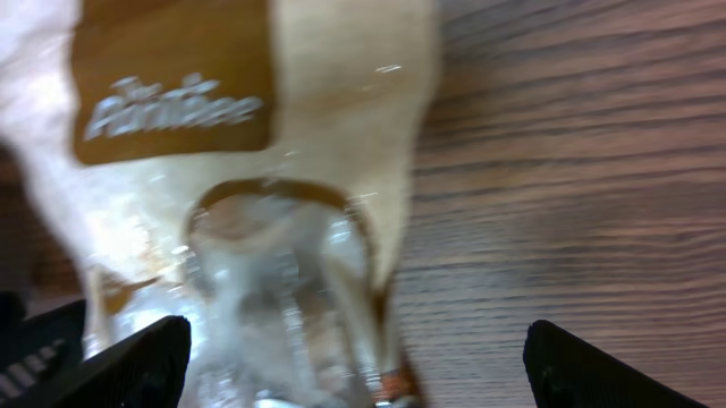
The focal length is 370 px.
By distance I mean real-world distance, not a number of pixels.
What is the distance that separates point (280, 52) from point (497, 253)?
0.10 meters

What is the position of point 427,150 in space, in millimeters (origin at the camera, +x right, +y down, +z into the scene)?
(23, -18, 125)

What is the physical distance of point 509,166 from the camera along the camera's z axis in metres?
0.12

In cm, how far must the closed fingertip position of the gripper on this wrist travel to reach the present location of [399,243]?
5.0

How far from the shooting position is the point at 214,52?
0.11 m

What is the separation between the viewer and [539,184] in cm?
12.4

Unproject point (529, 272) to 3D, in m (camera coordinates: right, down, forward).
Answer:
(0.063, 0.026, 0.136)

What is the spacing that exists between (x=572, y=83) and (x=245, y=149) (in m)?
0.10

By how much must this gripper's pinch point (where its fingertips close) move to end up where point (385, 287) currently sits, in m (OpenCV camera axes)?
(0.010, -0.001, 0.050)

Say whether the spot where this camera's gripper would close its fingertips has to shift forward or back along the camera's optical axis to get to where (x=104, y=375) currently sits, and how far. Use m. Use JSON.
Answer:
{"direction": "back", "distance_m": 0.030}

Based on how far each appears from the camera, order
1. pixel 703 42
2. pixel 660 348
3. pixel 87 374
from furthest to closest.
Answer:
pixel 660 348
pixel 703 42
pixel 87 374

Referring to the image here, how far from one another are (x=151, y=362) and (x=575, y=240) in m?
0.13

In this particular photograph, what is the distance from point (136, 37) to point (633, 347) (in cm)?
20.6

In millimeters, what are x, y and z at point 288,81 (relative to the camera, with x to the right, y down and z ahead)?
(-22, -37, 113)

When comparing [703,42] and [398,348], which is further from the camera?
[398,348]

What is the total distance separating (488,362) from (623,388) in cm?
9.8

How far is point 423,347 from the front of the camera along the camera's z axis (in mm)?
154

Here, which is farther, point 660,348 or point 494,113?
point 660,348

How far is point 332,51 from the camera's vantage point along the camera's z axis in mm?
112

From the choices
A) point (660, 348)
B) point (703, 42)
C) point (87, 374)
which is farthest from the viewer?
point (660, 348)

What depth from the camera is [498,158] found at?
12.3 cm

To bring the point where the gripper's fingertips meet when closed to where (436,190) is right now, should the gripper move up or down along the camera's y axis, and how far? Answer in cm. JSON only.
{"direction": "up", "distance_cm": 3.9}

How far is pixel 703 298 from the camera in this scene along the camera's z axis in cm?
13.0

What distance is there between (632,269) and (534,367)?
69mm

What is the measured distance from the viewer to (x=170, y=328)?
87 millimetres

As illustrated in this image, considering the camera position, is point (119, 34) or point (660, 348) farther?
point (660, 348)

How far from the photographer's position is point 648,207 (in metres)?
0.12
